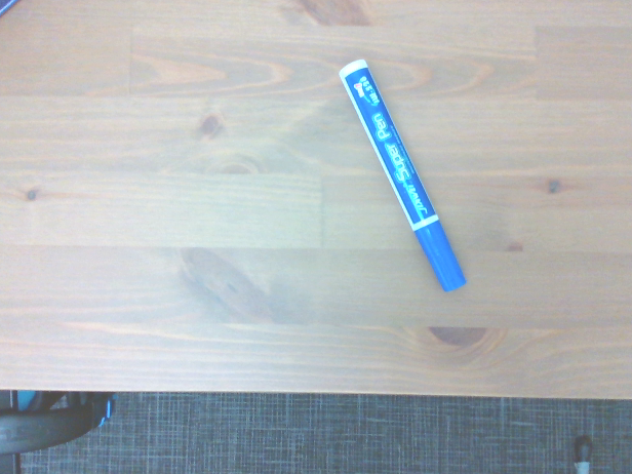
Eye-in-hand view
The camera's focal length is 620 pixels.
[request] Estimate how far from the lens the blue marker at pixel x=403, y=174 is. Report lengths in mm. Roughly is fine.
[reply] ~362 millimeters
[request] How much distance separates the camera from point x=270, y=410? Report lengths in mm. Roughly is fine.
[reply] ~1049 millimeters
[request] Please compute the straight-line distance between point x=469, y=343 and the blue marker at pixel x=403, y=174. Report lengths in mm. Roughly is fine.
[reply] ~107 millimeters
[request] Depth of point x=203, y=63 from the viewer? Report lengths in mm. Roughly is fine.
[reply] ~380 millimeters
[request] What depth does the camera see point x=286, y=133 at? Report lengths in mm. Roughly is fine.
[reply] ~376 millimeters
[request] Tell me the distance from the camera to point x=416, y=41. Report lengths in mm. Roughly is fine.
[reply] ~380 millimeters
[request] how far away is point x=490, y=436 from the camera in this shot
Report lengths in mm. Roughly is fine.
[reply] ~1051 millimeters
